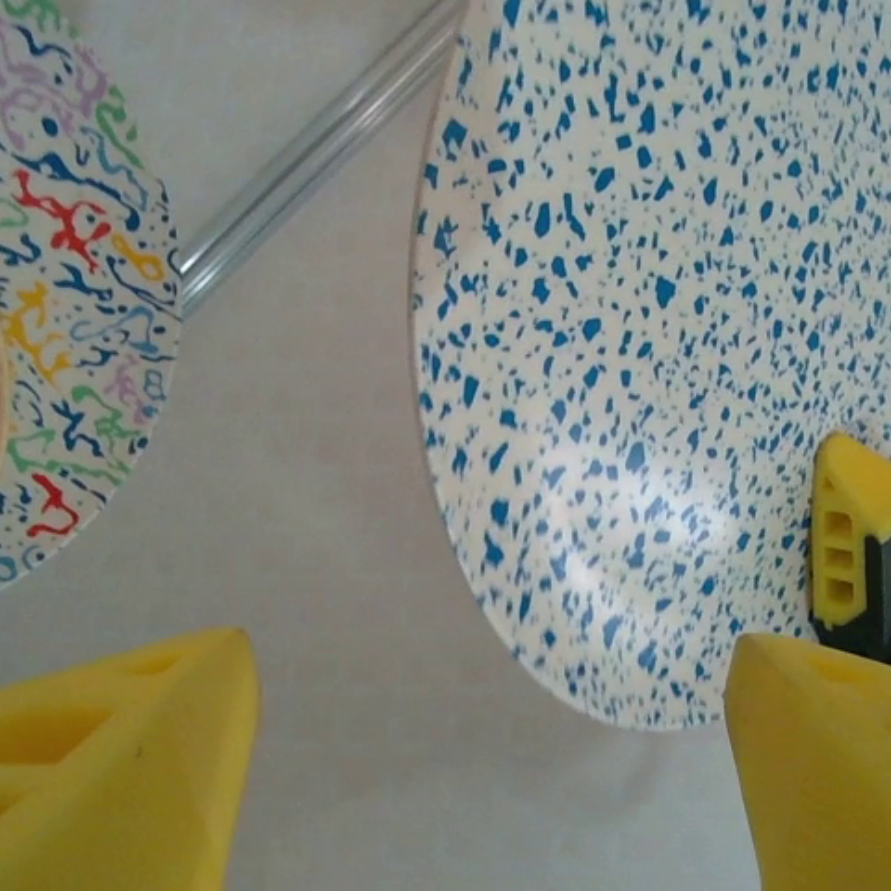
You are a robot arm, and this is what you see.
Which half of the frame is the better place to drop a tool that must not touch the part of the multicoloured speckled plate at <15, 129>, left or right?
1: left
2: right
2: right
If you faced the camera, which of your ears, right or left, would be nearer to the blue-speckled plate at <697, 240>?
1: left
2: right
1: left
With the camera turning rightward, would whatever is at the centre of the current view leave the shot earlier or later than the multicoloured speckled plate at <15, 129>?
1: earlier
2: later
2: later
